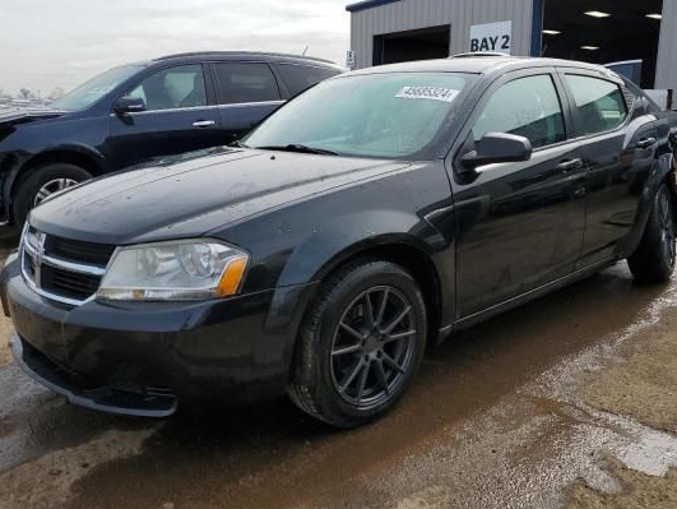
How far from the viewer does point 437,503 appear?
2.35 m

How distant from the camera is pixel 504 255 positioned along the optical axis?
331 centimetres

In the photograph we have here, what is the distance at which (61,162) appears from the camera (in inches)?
241

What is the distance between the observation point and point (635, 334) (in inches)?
154

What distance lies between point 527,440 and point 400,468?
0.57 metres

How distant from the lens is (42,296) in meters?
2.63

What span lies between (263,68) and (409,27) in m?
16.3

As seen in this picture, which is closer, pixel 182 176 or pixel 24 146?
pixel 182 176

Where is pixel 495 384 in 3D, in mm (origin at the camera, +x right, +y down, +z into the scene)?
(767, 636, 3289)

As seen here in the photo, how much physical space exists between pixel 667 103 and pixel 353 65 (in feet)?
37.8

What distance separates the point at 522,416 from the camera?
2.97 m

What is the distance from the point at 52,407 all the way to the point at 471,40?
1890cm

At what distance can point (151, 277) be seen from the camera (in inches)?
93.7

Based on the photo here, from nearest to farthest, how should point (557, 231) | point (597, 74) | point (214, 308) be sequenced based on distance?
point (214, 308) → point (557, 231) → point (597, 74)

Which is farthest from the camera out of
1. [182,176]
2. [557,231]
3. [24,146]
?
[24,146]

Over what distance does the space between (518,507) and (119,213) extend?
6.01 ft

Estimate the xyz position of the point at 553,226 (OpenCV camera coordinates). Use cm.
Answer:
(115, -15, 359)

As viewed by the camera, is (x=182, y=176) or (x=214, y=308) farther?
(x=182, y=176)

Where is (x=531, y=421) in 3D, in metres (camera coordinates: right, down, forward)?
(0.83, 0.72, 2.92)

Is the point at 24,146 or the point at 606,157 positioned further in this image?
the point at 24,146

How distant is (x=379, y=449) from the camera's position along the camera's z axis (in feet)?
8.86

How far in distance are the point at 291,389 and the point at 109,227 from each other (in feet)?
3.07

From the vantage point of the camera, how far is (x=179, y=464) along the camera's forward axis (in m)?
2.61
